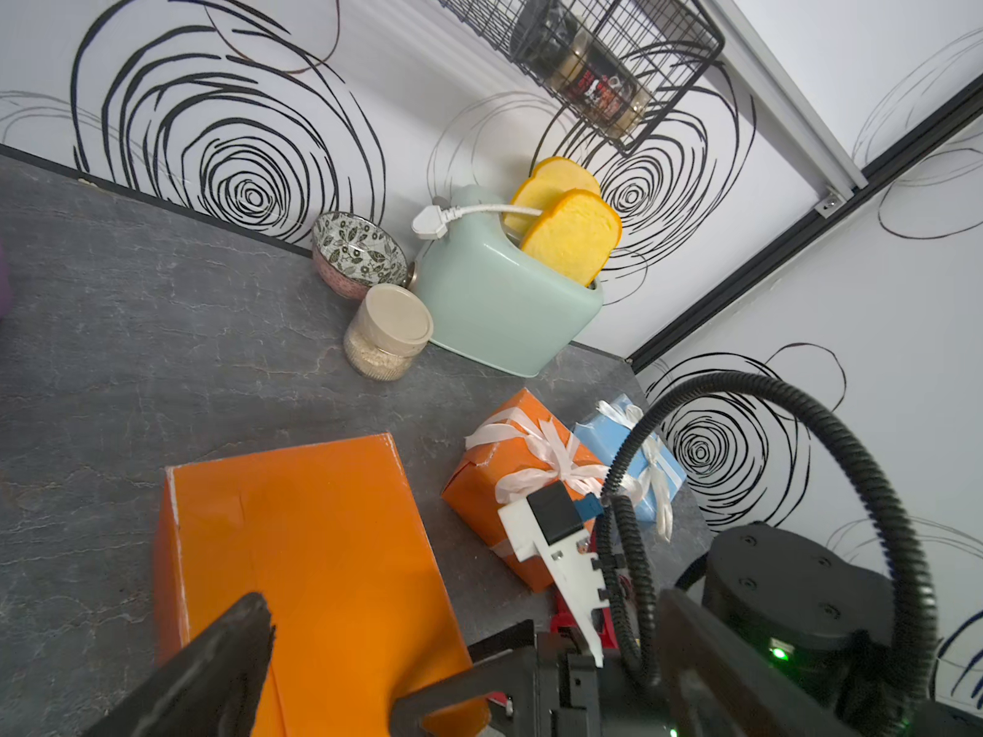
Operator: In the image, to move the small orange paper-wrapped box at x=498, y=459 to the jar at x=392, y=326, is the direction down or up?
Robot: up
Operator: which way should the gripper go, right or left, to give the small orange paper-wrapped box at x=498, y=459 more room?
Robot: left
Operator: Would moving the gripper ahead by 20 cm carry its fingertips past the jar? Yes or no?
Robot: no
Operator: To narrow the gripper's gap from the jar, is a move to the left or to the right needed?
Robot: left
